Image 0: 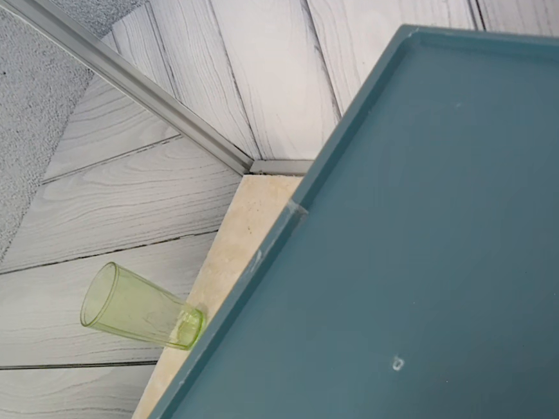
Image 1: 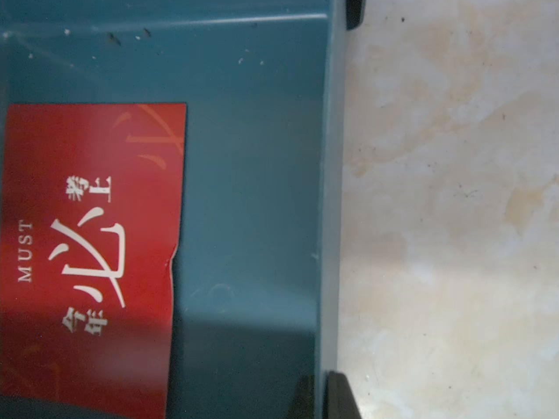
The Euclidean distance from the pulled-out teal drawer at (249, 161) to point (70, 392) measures 5.4 inches.
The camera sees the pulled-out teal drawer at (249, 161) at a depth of 5.3 inches.
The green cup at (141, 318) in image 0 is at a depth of 23.3 inches.
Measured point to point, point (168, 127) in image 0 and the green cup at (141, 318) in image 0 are 11.3 inches apart.
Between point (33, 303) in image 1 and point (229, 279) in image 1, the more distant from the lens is point (33, 303) in image 1.
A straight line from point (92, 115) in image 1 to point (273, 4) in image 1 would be 3.8 inches long.
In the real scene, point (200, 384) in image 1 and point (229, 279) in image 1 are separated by 1.9 inches, point to point.
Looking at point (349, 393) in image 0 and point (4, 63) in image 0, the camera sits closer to point (349, 393) in image 0.
